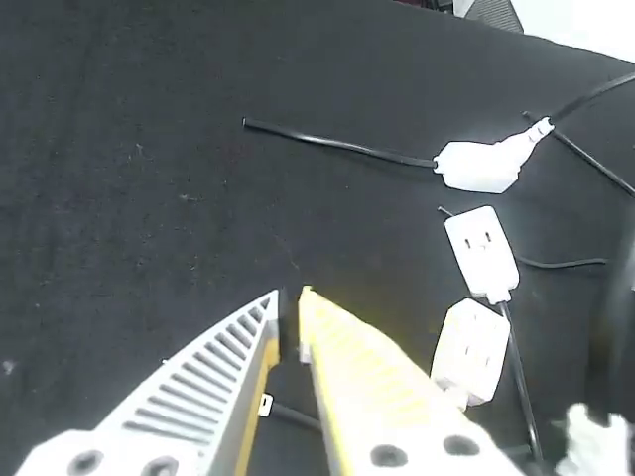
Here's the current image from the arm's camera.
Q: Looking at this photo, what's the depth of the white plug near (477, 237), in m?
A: That's 0.264 m.
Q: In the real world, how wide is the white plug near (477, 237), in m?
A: Somewhere near 0.031 m.
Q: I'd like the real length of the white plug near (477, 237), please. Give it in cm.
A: Probably 5.5 cm.
